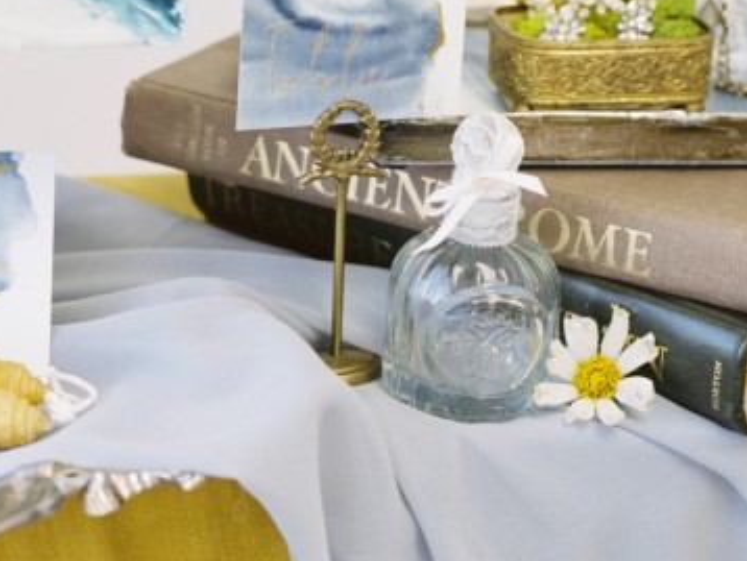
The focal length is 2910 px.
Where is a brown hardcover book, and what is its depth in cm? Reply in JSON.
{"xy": [610, 211], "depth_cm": 113.7}
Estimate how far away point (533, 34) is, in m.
1.196
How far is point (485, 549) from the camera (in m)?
1.082
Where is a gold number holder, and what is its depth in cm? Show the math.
Pixel: (343, 176)
Endpoints: (343, 99), (347, 382)
Apparent size = sqrt((347 - 343)**2 + (382 - 99)**2) = 283 px
Real size ~ 10.9 cm
Depth = focal length * real size / apparent size = 2910 * 10.9 / 283 = 112.1 cm
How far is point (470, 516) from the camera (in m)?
1.079
